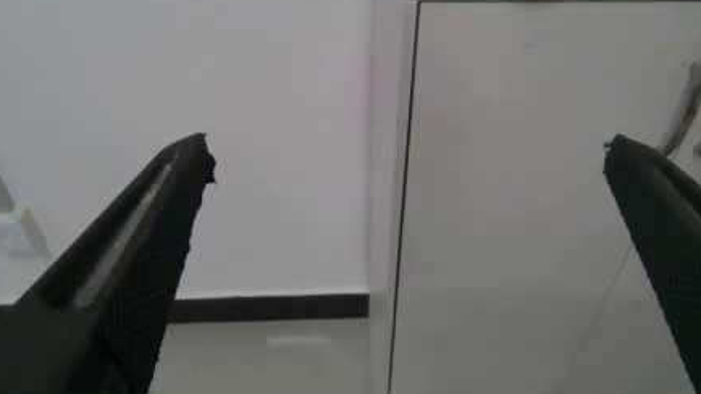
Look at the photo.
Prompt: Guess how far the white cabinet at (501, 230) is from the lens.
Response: Around 45.8 cm.

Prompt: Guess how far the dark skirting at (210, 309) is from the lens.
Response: Around 85.8 cm.

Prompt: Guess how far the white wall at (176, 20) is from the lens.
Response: Around 56.1 cm.

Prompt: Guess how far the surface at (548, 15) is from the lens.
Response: Around 32.6 cm.

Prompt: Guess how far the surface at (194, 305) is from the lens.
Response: Around 84.9 cm.

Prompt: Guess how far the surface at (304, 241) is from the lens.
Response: Around 78.7 cm.

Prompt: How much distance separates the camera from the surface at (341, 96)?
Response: Around 63.0 cm.

